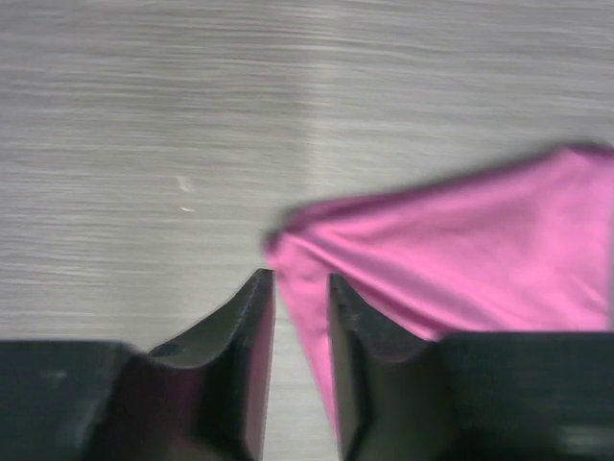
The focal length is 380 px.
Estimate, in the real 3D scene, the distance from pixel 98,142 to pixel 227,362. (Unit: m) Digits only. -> 0.221
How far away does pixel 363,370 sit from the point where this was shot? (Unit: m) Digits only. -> 0.062
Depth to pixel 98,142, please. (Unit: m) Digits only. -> 0.235
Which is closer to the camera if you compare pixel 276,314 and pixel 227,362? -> pixel 227,362
